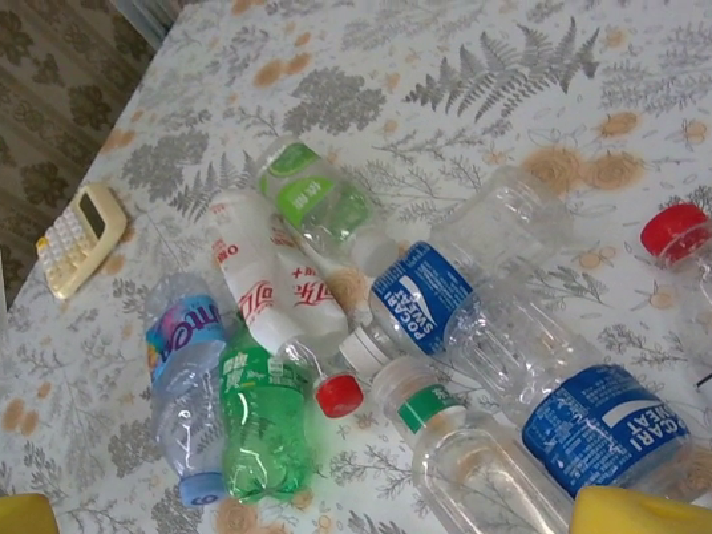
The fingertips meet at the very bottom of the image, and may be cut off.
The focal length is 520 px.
To line up with the green bottle near (x=267, y=461), the gripper must shift left.
To line up with the red cap near (x=338, y=392), the gripper must shift right.
To line up with the white cap near (x=359, y=348), the gripper must shift right.
